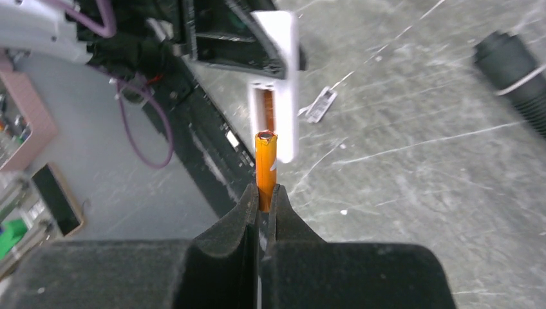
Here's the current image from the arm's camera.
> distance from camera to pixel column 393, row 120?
I'd say 42.1cm.
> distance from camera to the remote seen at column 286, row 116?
I'd say 24.4cm.
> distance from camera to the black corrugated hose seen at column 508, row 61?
I'd say 33.0cm.
